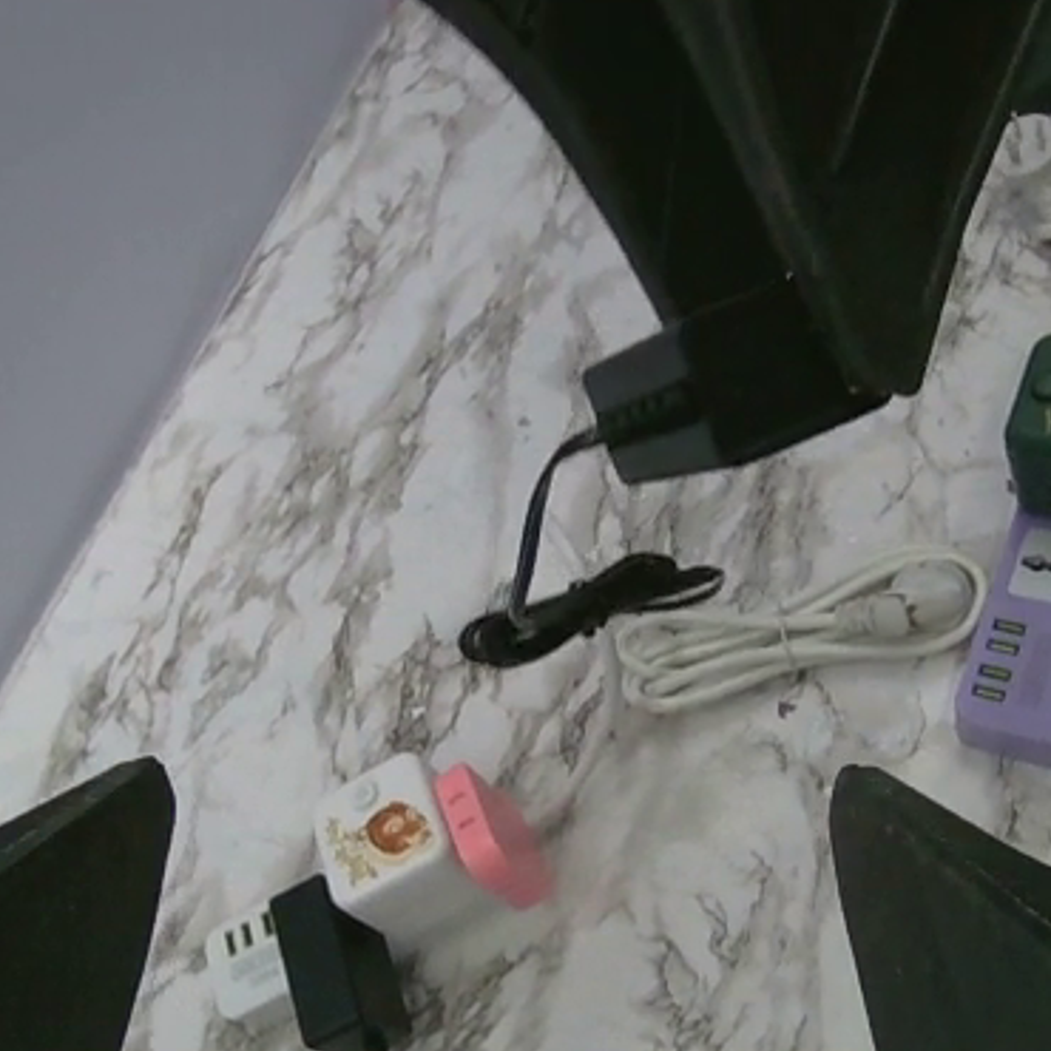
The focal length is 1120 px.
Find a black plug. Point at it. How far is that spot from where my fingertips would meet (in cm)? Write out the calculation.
Where the fingertips would meet: pixel (498, 794), depth: about 14.9 cm
Black plug: pixel (342, 967), depth: about 47.2 cm
Ahead = object depth - fingertip depth = 47.2 - 14.9 = 32.3 cm
Right of the fingertips: about -8.1 cm
Down from the fingertips: about 11.4 cm
Total distance = sqrt(ahead^2 + right^2 + down^2) = sqrt(32.3^2 + (-8.1)^2 + 11.4^2) = 35.2 cm
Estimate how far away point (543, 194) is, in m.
0.738
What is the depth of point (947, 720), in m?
0.496
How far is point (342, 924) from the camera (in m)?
0.485
